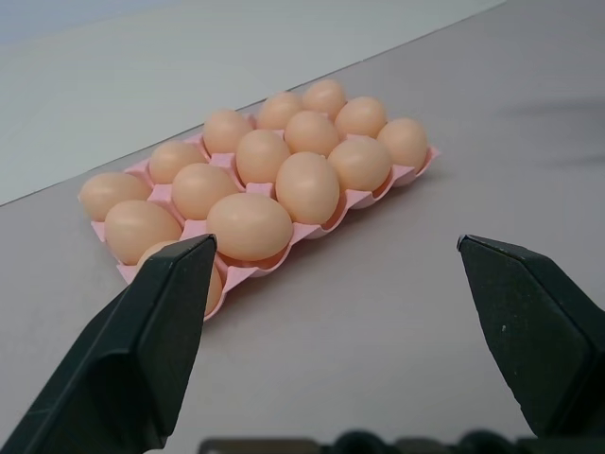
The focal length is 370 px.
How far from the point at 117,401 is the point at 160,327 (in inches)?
0.53

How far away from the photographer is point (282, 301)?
8.73 inches

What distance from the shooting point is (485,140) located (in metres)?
0.321

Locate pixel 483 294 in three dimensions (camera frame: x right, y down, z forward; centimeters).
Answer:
(4.5, 1.6, 9.2)

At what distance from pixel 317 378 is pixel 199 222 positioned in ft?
0.353

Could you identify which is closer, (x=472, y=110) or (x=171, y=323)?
(x=171, y=323)

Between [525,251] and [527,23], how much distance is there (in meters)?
0.593

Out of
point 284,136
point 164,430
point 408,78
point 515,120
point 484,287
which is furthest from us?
point 408,78

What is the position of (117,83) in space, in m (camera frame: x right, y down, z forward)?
(-0.213, -0.169, 0.425)

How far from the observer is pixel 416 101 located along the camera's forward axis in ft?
1.226

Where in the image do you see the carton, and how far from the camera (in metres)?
(416, 170), 0.264 metres

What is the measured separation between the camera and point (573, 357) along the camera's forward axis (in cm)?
6.2

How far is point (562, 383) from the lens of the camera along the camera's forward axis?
6.4 centimetres

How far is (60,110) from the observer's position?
38.5cm

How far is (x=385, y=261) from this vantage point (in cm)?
23.8

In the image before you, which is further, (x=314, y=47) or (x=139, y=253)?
(x=314, y=47)

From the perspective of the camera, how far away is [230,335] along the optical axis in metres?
0.208

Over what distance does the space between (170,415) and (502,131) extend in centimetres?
35.3
